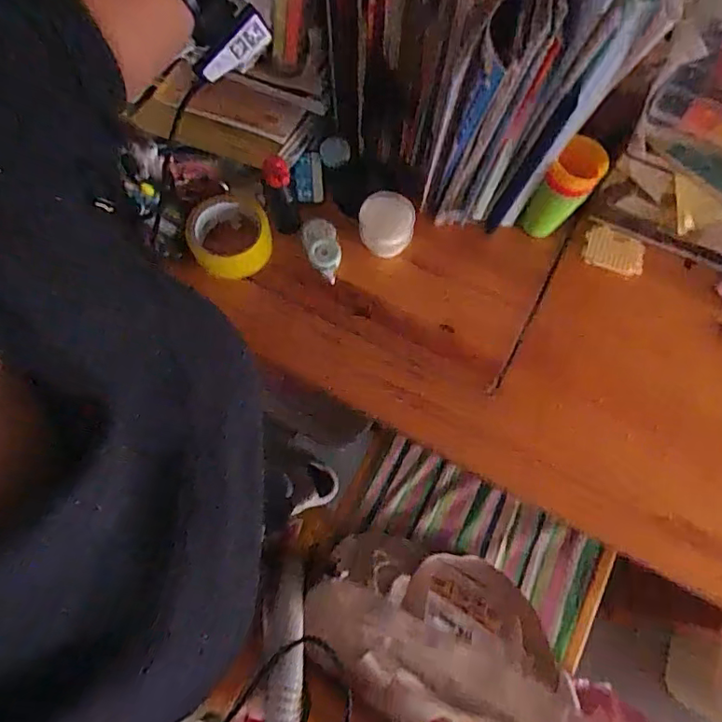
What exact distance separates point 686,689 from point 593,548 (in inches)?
29.31

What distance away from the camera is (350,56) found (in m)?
0.588

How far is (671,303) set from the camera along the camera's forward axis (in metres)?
0.663

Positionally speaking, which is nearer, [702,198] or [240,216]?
[702,198]

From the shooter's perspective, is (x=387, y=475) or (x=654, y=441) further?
(x=387, y=475)

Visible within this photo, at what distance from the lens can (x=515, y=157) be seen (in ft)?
1.897

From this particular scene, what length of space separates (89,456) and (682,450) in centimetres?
63.6

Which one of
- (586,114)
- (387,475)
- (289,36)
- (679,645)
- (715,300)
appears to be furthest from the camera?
(679,645)

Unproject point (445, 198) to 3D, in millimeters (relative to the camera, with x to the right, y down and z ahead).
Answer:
(105, -202, 656)

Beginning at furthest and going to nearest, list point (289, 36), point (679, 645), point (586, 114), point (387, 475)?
point (679, 645) > point (387, 475) > point (289, 36) > point (586, 114)

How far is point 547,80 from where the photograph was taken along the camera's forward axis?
1.600 feet

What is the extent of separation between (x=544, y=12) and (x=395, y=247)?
0.914 feet

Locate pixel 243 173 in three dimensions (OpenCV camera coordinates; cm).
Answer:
(-14.7, -23.6, 66.7)

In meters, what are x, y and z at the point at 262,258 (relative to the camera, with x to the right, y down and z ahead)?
(-0.120, -0.125, 0.648)

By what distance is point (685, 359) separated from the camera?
25.61 inches

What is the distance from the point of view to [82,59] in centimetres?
36.1

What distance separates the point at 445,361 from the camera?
635mm

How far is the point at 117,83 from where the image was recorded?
14.65 inches

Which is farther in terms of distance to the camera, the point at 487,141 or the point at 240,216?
the point at 240,216

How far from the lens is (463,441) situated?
0.614 metres

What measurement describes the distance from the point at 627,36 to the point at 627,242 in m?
0.300

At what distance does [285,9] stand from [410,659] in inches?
26.94

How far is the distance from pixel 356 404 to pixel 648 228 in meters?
0.423
